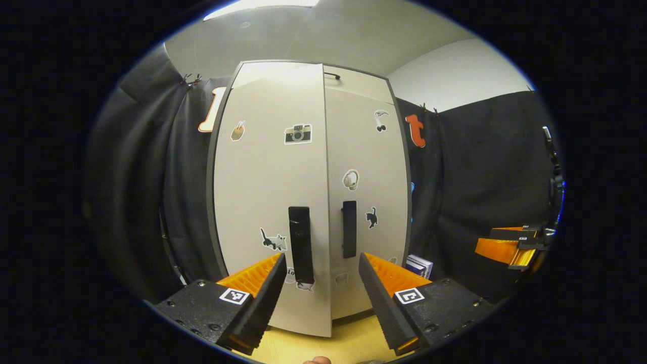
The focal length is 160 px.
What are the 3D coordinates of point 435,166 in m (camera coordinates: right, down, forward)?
(0.724, -0.132, 0.844)

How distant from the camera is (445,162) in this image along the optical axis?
2.630 feet

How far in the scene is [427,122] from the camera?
862 millimetres

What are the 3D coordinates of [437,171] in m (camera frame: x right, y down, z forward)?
(0.732, -0.091, 0.839)

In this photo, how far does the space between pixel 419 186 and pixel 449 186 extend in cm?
19.8

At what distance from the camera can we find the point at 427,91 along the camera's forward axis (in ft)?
3.720

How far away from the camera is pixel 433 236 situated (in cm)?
82.3

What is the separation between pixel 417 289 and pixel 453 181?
3.179 feet

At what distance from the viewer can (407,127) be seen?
0.827 metres

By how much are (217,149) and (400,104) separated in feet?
3.419

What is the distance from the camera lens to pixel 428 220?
2.717 feet

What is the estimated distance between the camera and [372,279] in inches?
3.78

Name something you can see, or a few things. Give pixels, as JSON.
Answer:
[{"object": "pale grey cabinet", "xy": [308, 167]}]

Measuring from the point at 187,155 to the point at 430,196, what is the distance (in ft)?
4.365

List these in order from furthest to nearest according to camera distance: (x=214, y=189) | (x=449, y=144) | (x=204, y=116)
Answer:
(x=449, y=144) → (x=204, y=116) → (x=214, y=189)

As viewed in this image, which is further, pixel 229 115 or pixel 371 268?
pixel 229 115

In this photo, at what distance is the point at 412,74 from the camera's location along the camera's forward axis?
4.108ft

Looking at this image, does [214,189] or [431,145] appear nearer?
[214,189]
